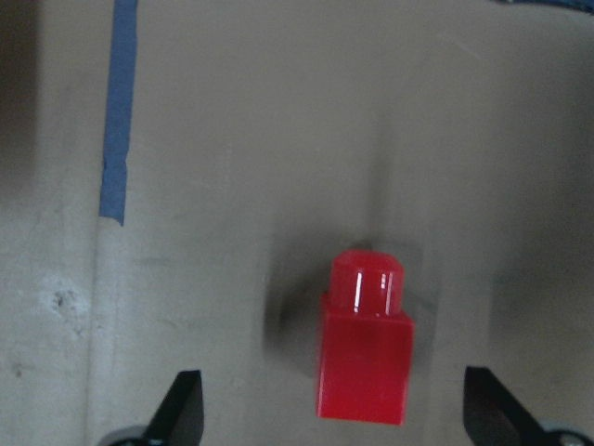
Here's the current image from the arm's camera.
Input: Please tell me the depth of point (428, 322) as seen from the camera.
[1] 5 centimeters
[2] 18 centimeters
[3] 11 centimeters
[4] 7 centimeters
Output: 2
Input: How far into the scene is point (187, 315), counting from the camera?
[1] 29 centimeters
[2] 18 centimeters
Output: 2
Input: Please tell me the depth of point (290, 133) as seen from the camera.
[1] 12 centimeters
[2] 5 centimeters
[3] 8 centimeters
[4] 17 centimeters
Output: 4
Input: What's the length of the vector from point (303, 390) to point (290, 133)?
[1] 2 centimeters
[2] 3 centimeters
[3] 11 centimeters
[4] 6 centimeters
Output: 3
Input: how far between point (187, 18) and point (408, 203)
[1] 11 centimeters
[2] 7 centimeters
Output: 1
